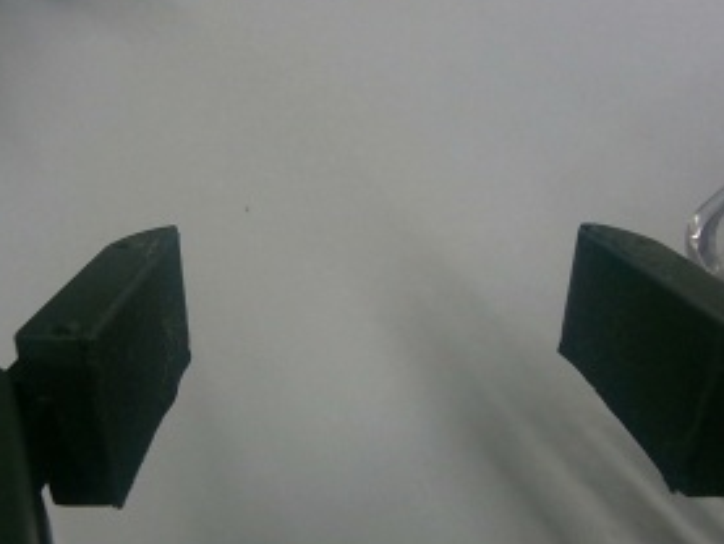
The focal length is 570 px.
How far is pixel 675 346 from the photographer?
7.7cm

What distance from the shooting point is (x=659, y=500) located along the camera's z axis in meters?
0.133

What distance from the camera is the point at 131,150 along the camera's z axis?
225mm

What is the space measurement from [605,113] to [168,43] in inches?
7.31

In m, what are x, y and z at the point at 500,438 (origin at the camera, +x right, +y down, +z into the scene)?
(0.035, 0.042, 0.147)

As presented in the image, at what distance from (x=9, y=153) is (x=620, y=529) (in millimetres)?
265

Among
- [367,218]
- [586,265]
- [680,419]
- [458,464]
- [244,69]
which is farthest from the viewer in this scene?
[244,69]

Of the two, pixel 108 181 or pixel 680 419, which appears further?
pixel 108 181

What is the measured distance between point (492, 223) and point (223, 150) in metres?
0.105

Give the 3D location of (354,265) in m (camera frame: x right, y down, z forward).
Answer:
(-0.003, -0.002, 0.179)

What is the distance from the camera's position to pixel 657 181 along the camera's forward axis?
171mm

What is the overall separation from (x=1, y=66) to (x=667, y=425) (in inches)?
12.61

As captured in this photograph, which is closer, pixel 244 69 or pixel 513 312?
pixel 513 312

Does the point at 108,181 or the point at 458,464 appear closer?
the point at 458,464

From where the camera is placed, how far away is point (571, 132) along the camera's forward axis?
0.607 feet

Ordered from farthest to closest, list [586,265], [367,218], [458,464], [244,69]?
1. [244,69]
2. [367,218]
3. [458,464]
4. [586,265]

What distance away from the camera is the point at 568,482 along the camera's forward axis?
0.454 feet

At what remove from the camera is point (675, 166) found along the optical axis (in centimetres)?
17.2

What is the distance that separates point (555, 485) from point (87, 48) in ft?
0.883

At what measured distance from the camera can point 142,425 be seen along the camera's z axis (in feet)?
0.274

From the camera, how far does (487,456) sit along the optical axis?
0.145 metres

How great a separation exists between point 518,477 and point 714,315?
0.273ft

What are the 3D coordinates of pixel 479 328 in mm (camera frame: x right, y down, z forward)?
(33, 16, 161)
